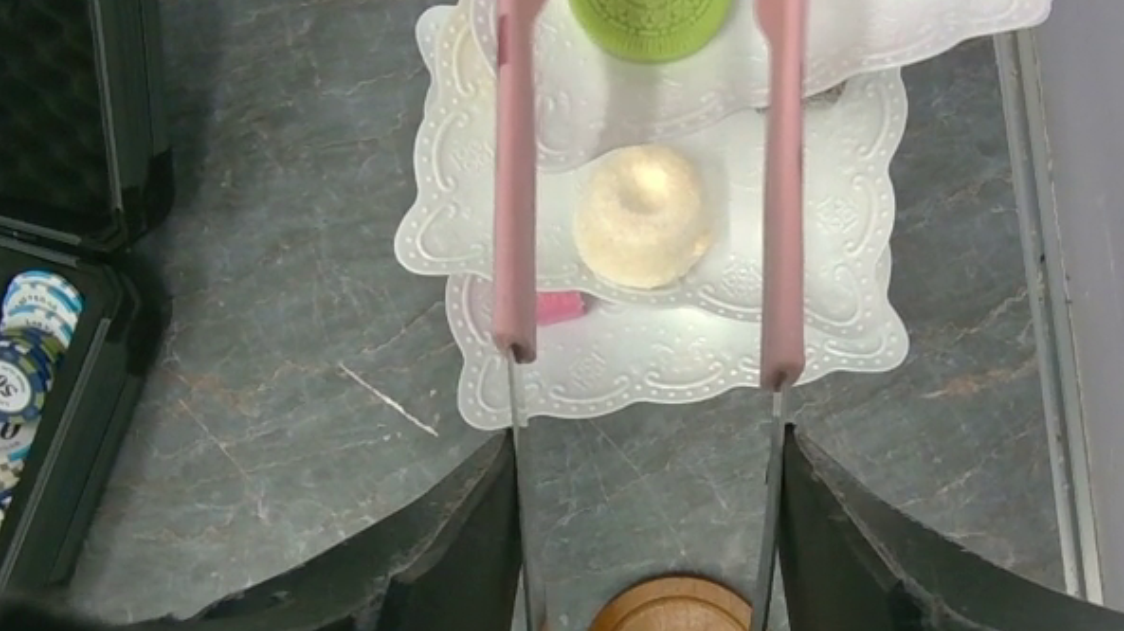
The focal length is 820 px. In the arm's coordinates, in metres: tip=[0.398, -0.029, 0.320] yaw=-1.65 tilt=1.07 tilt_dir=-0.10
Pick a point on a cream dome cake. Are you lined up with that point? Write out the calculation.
Cream dome cake: at (643, 226)
Going straight down, the gripper lands at: (630, 490)
Offset right in the picture ~ 0.003 m
Offset up in the picture ~ 0.094 m
Picture right, in the arm's axes = (cos(yaw), sin(yaw)) = (cos(-1.65), sin(-1.65)) = (-0.079, -0.997)
Picture up, in the arm's axes = (-sin(yaw), cos(yaw)) = (0.997, -0.079)
Move = offset right * picture right + offset up * picture up = 0.003 * (-0.079, -0.997) + 0.094 * (0.997, -0.079) = (0.093, -0.010) m
Goal = tip + move = (0.398, -0.029) + (0.093, -0.010) = (0.491, -0.039) m
Length of the move = sqrt(0.093**2 + (-0.010)**2) = 0.094 m
Lined up (within 0.02 m)? 0.094 >= 0.02, so no
